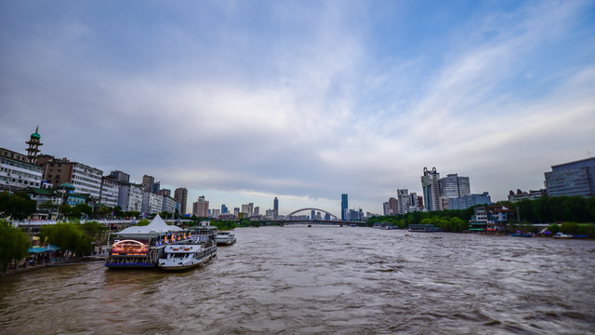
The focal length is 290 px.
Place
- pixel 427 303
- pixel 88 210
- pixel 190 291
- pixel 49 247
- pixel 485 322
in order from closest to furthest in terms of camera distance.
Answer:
1. pixel 485 322
2. pixel 427 303
3. pixel 190 291
4. pixel 49 247
5. pixel 88 210

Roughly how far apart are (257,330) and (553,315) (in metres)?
19.2

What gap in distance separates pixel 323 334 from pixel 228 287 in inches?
565

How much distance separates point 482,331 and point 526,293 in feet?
39.9

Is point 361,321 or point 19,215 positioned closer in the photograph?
point 361,321

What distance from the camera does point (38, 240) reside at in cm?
4081

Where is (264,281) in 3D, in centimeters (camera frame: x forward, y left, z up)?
(3025, 341, -1177)

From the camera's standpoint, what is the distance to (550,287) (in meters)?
26.8

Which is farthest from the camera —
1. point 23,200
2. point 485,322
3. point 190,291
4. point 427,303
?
point 23,200

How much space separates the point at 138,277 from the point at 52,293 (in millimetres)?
8471

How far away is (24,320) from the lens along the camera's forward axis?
58.7ft

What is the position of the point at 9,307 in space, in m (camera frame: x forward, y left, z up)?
(20.09, 19.76, -9.61)

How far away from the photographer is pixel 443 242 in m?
79.3

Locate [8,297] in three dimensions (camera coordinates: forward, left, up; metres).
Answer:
(22.41, 22.11, -9.93)

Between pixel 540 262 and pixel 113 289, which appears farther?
pixel 540 262

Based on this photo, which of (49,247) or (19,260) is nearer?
(19,260)

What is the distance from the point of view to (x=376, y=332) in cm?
1661

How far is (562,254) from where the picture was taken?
48.1 metres

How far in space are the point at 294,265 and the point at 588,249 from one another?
183 ft

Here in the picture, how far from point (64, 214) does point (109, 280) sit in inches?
1990

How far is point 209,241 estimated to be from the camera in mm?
49781

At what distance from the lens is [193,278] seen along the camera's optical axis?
32.0 m

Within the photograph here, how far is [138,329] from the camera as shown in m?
16.8
